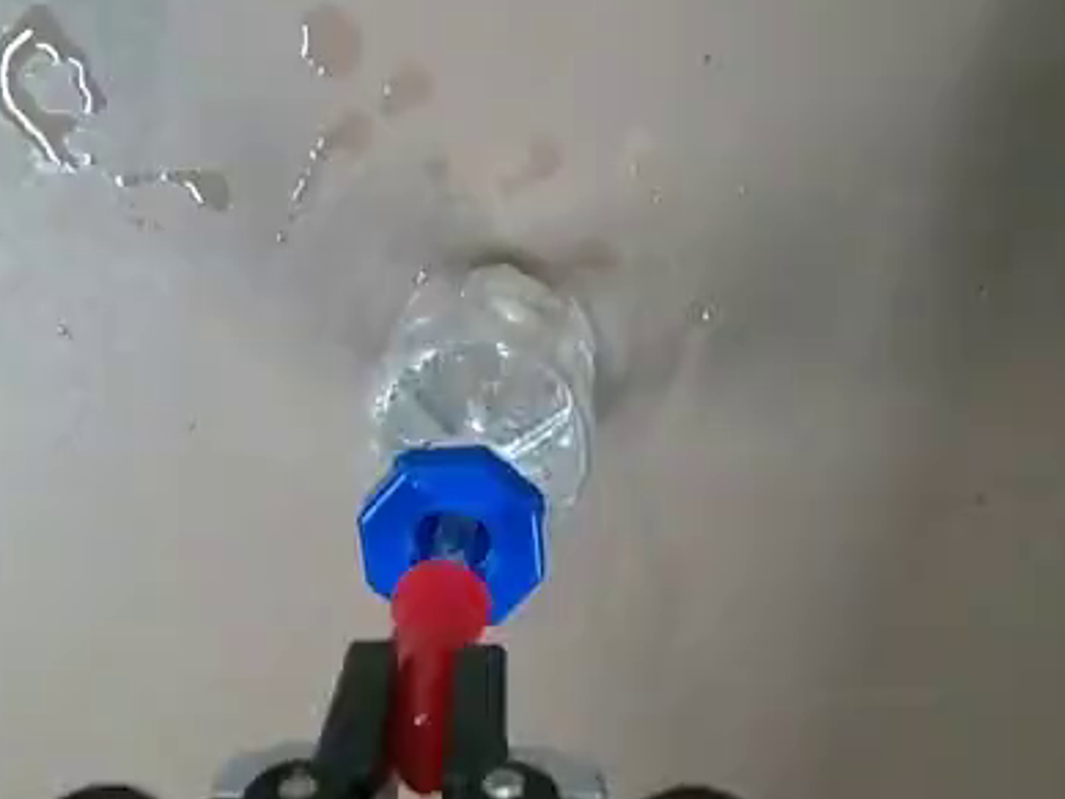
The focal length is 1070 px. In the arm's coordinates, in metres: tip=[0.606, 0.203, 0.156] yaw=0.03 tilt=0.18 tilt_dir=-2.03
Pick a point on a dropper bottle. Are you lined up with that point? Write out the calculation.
Dropper bottle: at (473, 415)
Spot straight below the gripper: (460, 570)
Error right in the image ≈ -0.003 m
Error up in the image ≈ 0.011 m
Image right, in the arm's axes = (cos(yaw), sin(yaw)) = (cos(0.03), sin(0.03)) = (1.000, 0.030)
Image up, in the arm's axes = (-sin(yaw), cos(yaw)) = (-0.030, 1.000)
Move = error right × image right + error up × image up = -0.003 × (1.000, 0.030) + 0.011 × (-0.030, 1.000) = (-0.003, 0.011) m
Goal = tip + move = (0.606, 0.203) + (-0.003, 0.011) = (0.603, 0.214) m
Length of the move = √((-0.003)² + 0.011²) = 0.011 m
Lined up (within 0.02 m)? 0.011 < 0.02, so yes
